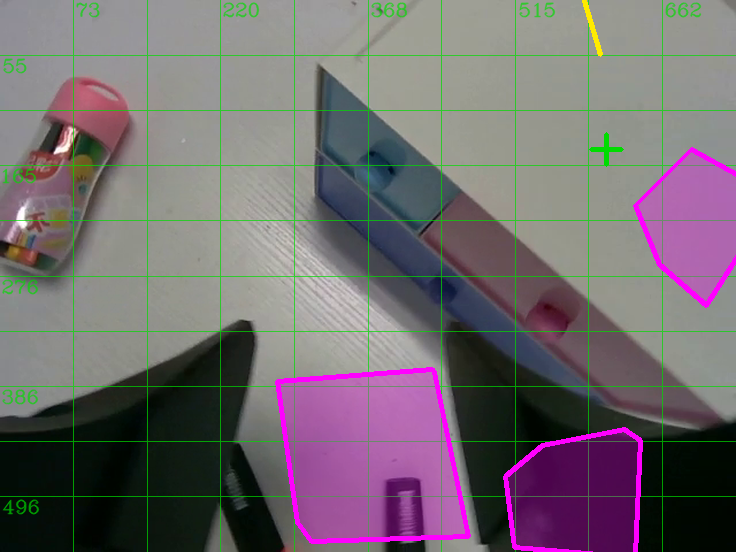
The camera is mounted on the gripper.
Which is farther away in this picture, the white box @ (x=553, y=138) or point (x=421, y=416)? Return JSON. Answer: {"value": "point (x=421, y=416)"}
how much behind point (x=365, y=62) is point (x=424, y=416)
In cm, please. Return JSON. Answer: {"value_cm": 14.0}
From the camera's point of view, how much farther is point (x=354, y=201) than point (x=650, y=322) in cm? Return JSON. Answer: {"value_cm": 11.0}
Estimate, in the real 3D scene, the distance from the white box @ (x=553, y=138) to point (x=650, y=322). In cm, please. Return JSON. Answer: {"value_cm": 8.6}
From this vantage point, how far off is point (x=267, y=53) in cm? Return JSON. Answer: {"value_cm": 34.9}
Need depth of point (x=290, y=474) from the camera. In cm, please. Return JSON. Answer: {"value_cm": 30.4}
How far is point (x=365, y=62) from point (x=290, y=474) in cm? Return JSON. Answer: {"value_cm": 25.6}
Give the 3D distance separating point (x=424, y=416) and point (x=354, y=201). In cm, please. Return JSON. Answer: {"value_cm": 15.9}
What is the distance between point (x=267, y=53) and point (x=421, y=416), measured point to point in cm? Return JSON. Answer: {"value_cm": 30.0}
